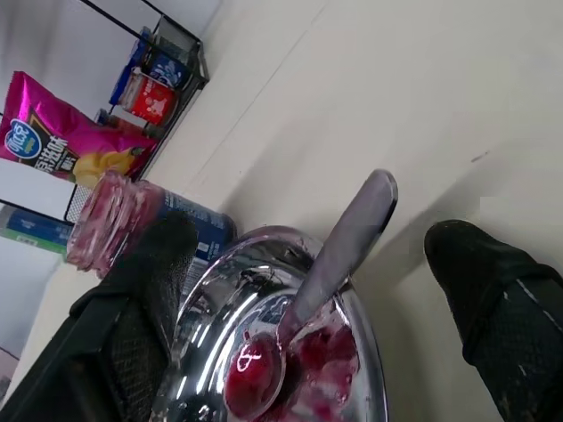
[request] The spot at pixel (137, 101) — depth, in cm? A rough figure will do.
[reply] Roughly 47 cm from the viewpoint.
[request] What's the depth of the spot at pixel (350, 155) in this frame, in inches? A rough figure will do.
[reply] The depth is 7 in.
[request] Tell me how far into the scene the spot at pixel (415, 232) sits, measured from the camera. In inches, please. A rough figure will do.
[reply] The spot at pixel (415, 232) sits about 5 in away.
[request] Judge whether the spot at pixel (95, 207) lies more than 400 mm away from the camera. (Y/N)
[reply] N.
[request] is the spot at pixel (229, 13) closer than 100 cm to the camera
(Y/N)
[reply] Y.
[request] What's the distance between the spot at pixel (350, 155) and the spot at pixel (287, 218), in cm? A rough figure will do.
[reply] Close to 5 cm.
